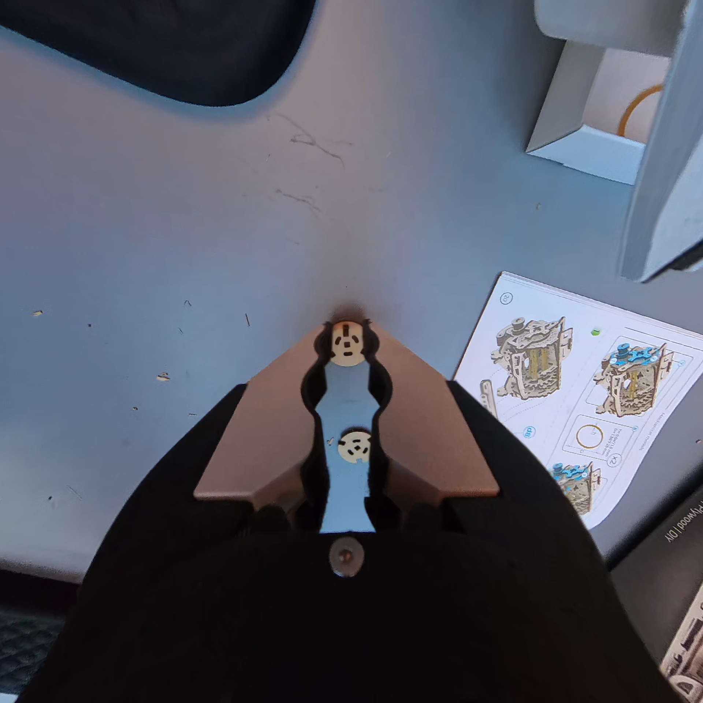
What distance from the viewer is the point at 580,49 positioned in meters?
0.107

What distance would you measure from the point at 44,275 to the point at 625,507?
384 millimetres

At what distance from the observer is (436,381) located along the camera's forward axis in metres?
0.096

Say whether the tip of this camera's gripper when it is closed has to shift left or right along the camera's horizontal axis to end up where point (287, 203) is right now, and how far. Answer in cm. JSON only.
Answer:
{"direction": "left", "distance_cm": 2.8}

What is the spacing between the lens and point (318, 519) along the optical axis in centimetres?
20.6

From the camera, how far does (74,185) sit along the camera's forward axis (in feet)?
0.433

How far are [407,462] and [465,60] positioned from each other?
6.16 inches

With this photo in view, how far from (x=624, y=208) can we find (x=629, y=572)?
24.9 cm

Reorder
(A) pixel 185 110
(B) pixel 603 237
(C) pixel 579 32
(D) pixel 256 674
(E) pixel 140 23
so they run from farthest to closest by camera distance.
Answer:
(B) pixel 603 237 → (A) pixel 185 110 → (E) pixel 140 23 → (C) pixel 579 32 → (D) pixel 256 674

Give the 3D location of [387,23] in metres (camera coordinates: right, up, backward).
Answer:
(0.014, 0.128, -0.115)

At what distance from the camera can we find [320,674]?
0.039 metres

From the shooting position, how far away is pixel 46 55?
0.115 m

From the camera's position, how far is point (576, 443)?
18.8cm

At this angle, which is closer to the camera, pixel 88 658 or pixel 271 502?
pixel 88 658

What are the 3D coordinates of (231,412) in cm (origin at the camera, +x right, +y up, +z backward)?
(-3.4, -1.7, -8.5)

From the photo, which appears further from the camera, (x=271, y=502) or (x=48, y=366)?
(x=48, y=366)

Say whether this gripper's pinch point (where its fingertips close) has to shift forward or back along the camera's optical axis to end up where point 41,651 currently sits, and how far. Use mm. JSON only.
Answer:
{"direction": "forward", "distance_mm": 71}

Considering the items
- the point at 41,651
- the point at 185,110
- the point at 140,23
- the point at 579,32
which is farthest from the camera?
the point at 41,651

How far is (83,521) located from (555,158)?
34.8cm

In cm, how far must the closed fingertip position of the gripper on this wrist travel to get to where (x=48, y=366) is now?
16.6

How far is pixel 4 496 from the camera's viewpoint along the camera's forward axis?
0.193 meters

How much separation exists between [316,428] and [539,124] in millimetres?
154

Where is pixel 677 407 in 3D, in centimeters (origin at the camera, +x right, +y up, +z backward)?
(20.2, -3.5, -18.3)

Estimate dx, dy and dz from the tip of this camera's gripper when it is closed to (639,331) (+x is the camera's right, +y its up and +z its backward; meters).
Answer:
(0.162, -0.002, -0.011)

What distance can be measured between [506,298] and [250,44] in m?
0.152

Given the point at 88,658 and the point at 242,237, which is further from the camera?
the point at 242,237

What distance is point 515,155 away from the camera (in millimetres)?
133
